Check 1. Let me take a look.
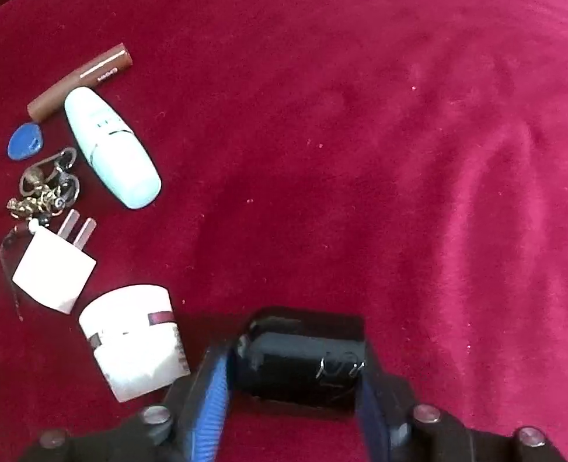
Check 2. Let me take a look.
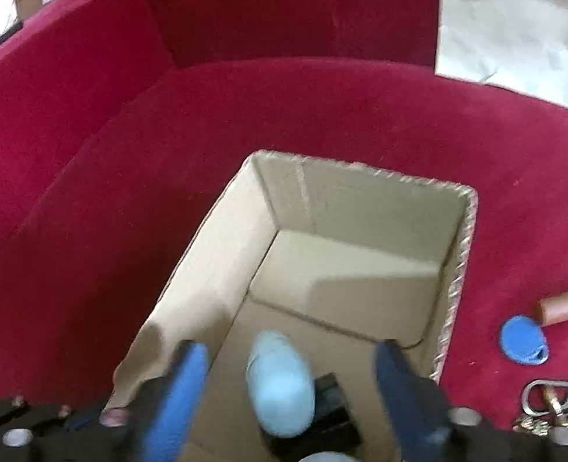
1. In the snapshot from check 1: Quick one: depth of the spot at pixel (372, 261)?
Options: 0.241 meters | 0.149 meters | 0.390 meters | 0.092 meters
0.149 meters
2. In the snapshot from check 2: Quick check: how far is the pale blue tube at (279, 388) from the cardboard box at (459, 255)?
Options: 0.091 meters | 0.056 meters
0.091 meters
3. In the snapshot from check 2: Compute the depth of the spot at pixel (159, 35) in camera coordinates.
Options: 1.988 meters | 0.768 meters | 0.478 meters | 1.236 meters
0.478 meters
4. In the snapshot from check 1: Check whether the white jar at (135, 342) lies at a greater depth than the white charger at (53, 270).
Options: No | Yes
No
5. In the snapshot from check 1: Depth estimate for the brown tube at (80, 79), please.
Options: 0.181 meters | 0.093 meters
0.181 meters
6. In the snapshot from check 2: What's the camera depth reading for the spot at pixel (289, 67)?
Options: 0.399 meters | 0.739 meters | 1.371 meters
0.399 meters
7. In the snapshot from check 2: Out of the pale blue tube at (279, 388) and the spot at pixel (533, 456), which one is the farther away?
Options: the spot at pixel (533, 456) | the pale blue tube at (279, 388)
the pale blue tube at (279, 388)
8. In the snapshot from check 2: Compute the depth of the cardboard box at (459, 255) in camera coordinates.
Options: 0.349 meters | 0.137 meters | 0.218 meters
0.137 meters
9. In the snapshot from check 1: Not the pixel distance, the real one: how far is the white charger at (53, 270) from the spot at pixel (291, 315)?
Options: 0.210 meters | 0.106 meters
0.106 meters
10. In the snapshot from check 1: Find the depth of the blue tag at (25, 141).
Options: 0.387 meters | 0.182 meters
0.182 meters
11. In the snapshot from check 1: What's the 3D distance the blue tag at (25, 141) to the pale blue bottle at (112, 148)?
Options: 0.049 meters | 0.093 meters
0.093 meters
